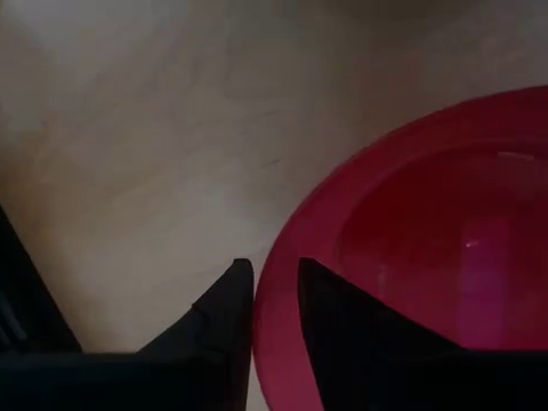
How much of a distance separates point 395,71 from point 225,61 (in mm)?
56

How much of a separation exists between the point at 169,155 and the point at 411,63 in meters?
0.090

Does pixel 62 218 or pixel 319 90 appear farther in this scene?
pixel 62 218

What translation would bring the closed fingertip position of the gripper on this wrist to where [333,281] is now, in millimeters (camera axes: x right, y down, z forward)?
(13, -3, -23)

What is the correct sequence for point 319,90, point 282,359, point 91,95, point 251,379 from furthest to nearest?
point 251,379 > point 91,95 > point 319,90 > point 282,359

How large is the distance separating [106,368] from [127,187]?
12.9 centimetres

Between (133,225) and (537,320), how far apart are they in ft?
0.487

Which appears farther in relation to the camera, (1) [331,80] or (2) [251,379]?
(2) [251,379]

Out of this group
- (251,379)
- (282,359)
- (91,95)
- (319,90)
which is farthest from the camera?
(251,379)

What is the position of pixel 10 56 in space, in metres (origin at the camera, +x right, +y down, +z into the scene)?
(-0.111, -0.063, 0.147)

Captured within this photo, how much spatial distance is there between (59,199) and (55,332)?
6.8 cm

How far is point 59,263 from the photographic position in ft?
0.570

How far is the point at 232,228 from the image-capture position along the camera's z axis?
0.145 meters

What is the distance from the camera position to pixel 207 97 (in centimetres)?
13.2

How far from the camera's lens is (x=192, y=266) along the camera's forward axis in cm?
15.5

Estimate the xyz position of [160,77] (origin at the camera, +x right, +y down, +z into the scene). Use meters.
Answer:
(-0.042, -0.048, 0.134)

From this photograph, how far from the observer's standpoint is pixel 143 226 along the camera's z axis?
15.6cm

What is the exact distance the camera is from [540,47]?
106 mm

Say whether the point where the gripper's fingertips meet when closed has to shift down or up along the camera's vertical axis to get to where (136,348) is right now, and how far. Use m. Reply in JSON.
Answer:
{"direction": "down", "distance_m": 0.051}

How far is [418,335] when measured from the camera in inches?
2.50

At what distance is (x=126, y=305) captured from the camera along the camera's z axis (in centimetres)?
17.1

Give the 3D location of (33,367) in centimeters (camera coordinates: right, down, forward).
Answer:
(-2.2, 1.5, 3.2)

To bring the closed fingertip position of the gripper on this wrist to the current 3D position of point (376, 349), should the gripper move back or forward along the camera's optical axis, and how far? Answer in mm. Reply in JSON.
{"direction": "back", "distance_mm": 51}

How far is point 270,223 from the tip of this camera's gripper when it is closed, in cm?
3.4

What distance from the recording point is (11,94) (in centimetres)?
15.2

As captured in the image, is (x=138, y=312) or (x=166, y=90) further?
(x=138, y=312)
